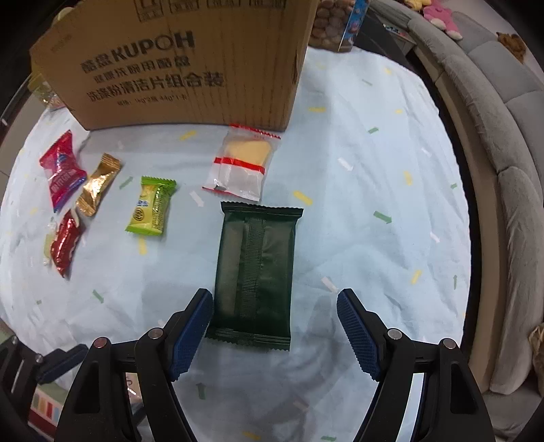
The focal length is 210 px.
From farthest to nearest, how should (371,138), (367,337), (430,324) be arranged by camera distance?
(371,138) > (430,324) > (367,337)

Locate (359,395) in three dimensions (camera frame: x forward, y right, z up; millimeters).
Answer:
(118, 66, -126)

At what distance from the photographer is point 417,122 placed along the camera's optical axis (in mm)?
184

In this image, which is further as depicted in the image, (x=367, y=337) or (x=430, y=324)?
(x=430, y=324)

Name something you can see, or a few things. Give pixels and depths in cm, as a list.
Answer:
- box (190, 68): 9.4 cm
- cloth (374, 177): 15.7 cm
- green pack (255, 269): 12.5 cm

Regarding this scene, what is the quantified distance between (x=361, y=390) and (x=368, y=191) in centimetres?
15.9

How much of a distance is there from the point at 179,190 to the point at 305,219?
3.73 inches

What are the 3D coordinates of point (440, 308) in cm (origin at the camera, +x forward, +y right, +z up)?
(13.7, 14.9, -6.7)

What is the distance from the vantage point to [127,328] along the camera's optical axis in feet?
0.380

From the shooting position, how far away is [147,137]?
0.493 feet

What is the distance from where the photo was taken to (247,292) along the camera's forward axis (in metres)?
0.122

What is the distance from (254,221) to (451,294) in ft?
0.627

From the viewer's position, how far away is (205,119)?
5.81 inches

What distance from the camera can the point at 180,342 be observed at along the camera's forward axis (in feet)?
0.227

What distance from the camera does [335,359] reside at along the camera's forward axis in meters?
0.124

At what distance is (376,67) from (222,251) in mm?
321

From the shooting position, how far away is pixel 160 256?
0.429 feet

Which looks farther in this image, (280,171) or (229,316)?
(280,171)
